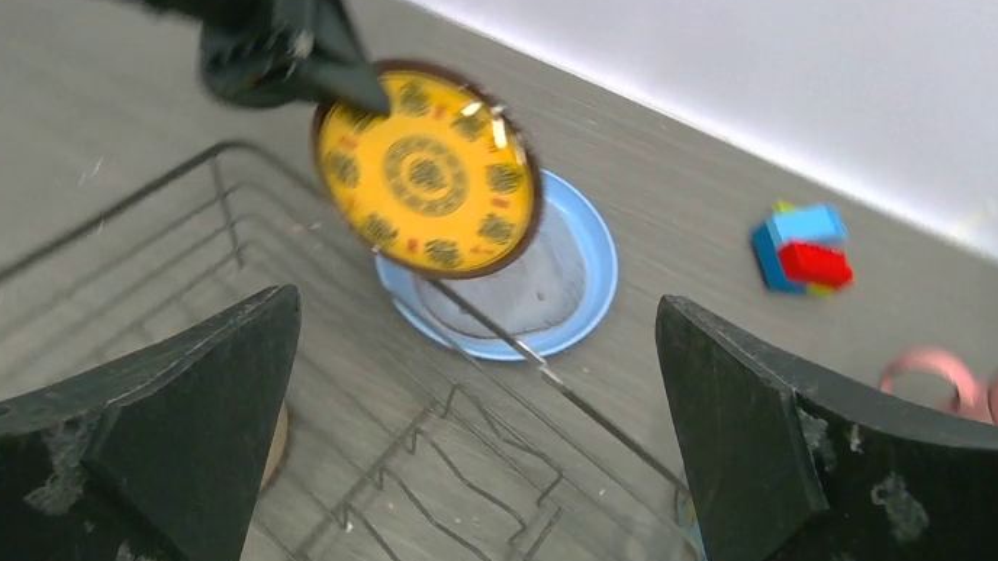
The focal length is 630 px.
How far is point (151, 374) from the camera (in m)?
0.091
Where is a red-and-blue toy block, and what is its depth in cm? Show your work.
Pixel: (799, 238)
Endpoints: (802, 208), (802, 293)
Apparent span = 293 - 208 = 85 px
Physical span ≈ 7.8 cm
Depth = focal length * physical span / apparent span = 630 * 7.8 / 85 = 57.8 cm
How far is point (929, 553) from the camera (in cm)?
6.1
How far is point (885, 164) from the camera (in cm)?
64.5
